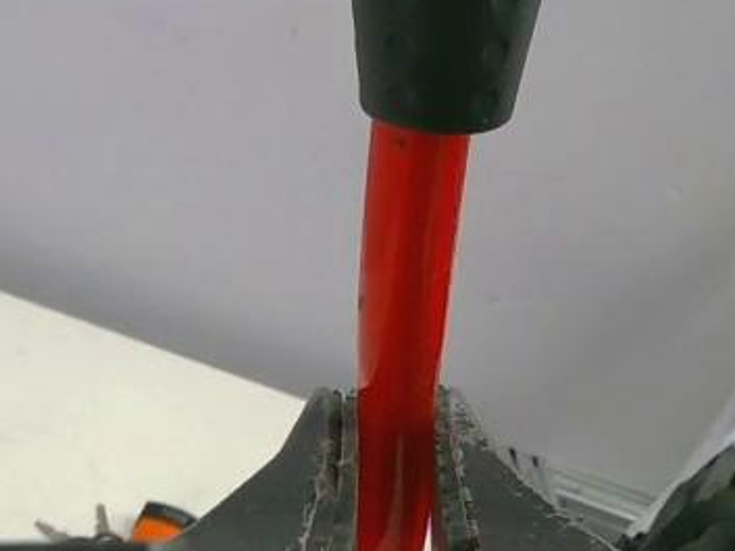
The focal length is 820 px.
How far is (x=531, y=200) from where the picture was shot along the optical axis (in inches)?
31.67

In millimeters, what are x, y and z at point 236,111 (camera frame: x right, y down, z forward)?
(-121, -152, 770)

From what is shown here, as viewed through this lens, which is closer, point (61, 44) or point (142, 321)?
point (61, 44)

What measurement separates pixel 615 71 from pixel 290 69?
11.71 inches

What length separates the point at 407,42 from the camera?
9.3cm

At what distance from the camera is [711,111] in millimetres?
764

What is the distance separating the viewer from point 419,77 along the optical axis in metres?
0.095

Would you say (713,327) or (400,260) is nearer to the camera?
(400,260)

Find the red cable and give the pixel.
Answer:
[400, 325]

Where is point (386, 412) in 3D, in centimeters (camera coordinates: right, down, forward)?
(0.3, 2.1, 12.2)

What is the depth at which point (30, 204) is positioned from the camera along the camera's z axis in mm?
807

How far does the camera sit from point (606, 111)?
2.509 ft

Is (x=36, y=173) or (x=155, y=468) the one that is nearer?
(x=155, y=468)

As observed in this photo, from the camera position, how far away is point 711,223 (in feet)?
2.671

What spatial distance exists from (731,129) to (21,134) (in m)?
0.671

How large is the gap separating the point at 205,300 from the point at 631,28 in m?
0.489

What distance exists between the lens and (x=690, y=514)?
0.423 m

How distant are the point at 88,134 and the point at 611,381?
601 mm
